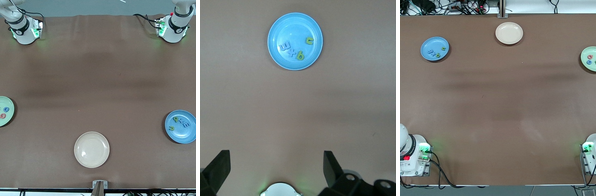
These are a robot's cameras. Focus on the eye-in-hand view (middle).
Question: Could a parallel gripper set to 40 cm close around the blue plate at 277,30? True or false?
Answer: True.

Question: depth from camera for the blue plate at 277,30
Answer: In camera coordinates, the blue plate at 277,30 has a depth of 57.8 cm.

